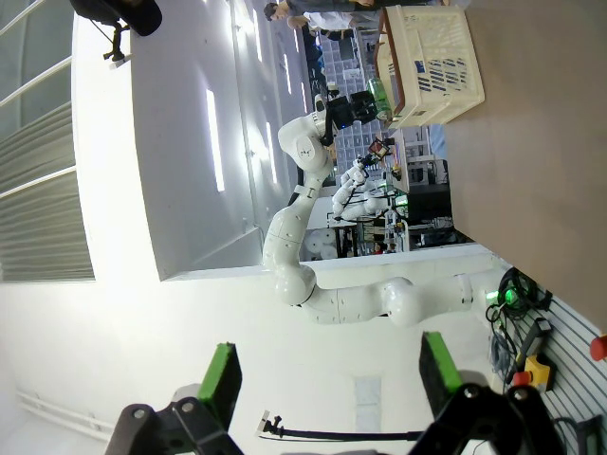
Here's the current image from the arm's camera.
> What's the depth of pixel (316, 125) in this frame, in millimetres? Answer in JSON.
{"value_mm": 984}
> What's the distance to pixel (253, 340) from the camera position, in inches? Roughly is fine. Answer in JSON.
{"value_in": 65}
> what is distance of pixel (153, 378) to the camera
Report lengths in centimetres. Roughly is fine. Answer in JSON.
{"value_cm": 188}
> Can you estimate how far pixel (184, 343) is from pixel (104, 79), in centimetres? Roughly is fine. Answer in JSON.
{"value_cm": 199}
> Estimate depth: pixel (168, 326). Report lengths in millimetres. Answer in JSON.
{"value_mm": 1795}
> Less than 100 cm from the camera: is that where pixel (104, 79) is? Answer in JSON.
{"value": false}
